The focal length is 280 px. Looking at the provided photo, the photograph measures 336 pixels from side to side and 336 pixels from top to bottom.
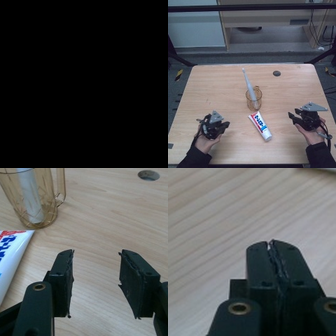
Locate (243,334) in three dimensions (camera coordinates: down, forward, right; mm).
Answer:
(19, 62, -2)

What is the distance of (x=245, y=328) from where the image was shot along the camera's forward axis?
64mm

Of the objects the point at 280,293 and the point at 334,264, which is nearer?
the point at 280,293

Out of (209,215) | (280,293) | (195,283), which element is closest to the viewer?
(280,293)

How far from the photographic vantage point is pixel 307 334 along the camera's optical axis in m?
0.078

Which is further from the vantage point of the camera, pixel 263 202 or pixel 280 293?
pixel 263 202

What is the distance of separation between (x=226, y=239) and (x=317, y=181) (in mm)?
81

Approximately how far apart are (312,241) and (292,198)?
3.6 centimetres

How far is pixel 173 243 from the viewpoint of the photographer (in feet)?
0.565

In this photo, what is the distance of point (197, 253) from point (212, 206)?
37 mm

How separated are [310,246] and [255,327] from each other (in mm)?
118

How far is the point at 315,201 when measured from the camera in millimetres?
192

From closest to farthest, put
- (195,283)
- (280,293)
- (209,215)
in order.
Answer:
(280,293) → (195,283) → (209,215)

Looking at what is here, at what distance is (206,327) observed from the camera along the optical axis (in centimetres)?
15.0

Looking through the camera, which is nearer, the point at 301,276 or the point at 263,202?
the point at 301,276

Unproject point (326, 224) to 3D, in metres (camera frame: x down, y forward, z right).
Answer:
(-0.018, 0.183, 0.049)

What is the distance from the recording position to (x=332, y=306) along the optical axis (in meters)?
0.074

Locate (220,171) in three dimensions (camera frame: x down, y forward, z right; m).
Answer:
(-0.060, 0.201, -0.023)

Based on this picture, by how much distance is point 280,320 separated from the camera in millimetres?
79

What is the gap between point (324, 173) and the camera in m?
0.204

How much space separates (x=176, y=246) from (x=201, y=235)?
17 mm

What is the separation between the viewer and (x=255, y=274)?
8.3cm
